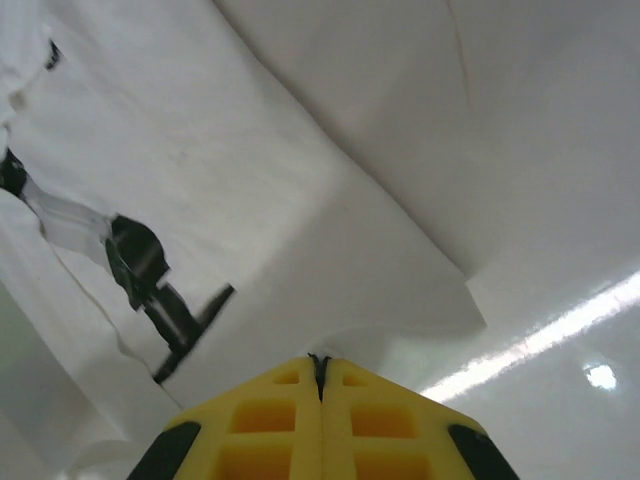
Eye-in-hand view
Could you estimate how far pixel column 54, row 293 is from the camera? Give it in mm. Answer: 310 mm.
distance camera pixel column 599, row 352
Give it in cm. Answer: 16.3 cm.
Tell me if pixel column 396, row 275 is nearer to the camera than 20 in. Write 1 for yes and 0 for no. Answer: 1
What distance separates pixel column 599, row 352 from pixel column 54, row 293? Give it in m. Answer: 0.359 m.
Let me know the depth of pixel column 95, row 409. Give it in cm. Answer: 32.7 cm.
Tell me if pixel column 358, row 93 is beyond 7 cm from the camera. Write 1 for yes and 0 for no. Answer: 1
